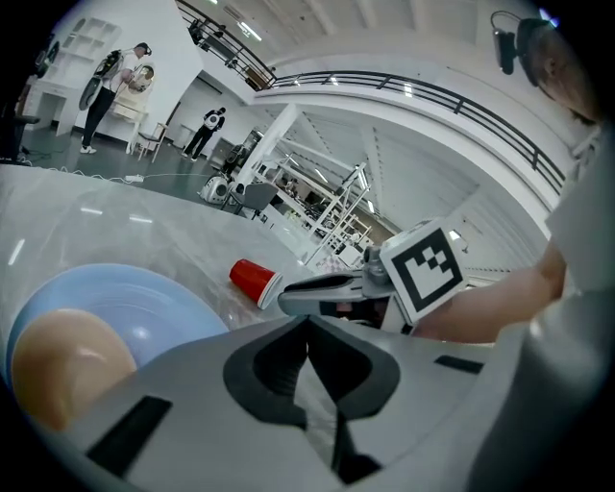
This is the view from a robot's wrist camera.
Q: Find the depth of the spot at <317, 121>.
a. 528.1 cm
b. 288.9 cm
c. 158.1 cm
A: b
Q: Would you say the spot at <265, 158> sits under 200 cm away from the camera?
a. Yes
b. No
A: b
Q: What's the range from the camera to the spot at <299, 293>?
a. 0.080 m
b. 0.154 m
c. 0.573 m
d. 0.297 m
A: b
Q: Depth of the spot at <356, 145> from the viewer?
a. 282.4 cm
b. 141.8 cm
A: a
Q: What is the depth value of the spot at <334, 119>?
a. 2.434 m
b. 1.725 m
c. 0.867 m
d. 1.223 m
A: a
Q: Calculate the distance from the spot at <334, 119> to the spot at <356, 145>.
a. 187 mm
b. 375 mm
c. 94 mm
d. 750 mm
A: d
